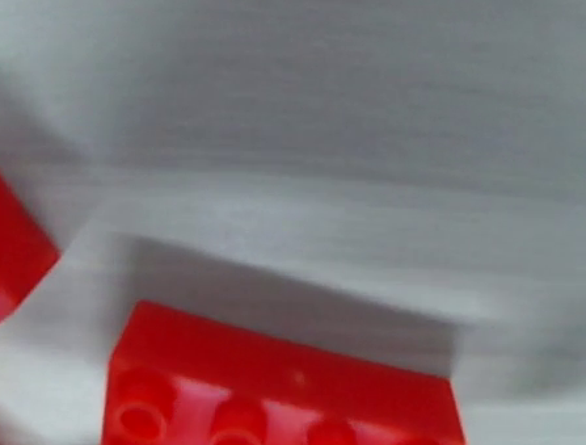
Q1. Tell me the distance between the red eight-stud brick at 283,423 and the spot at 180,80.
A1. 0.057 m

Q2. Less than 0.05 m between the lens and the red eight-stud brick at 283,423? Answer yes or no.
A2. No

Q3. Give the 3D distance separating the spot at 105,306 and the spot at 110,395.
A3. 0.019 m

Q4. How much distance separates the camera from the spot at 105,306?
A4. 0.100 m

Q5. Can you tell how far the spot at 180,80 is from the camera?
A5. 0.083 m

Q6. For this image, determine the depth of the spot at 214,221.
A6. 0.092 m

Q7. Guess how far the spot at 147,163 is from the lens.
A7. 0.088 m

